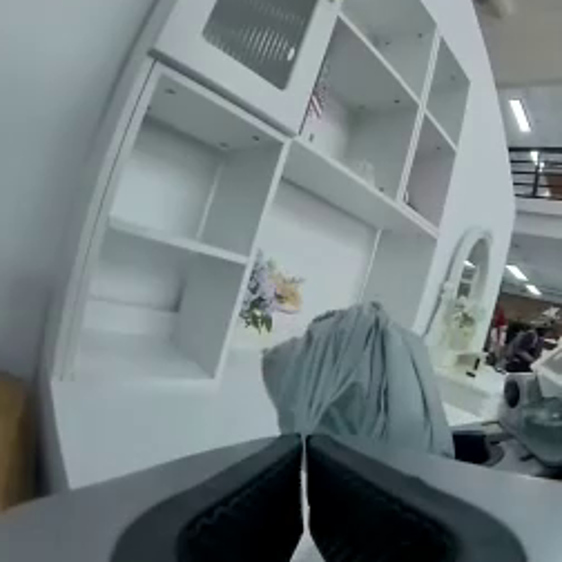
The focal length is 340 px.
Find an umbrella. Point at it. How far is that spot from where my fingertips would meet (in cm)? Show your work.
Where the fingertips would meet: pixel (320, 427), depth ≈ 11.0 cm
Umbrella: pixel (357, 382), depth ≈ 15.5 cm
Forward = object depth − fingertip depth = 15.5 − 11.0 = 4.5 cm
Right of the fingertips ≈ 2.1 cm
Down from the fingertips ≈ -0.1 cm
Total distance = √(forward² + right² + down²) = √(4.5² + 2.1² + (-0.1)²) = 5.0 cm
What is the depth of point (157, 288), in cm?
72.8
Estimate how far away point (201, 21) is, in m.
0.439
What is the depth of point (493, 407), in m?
1.298
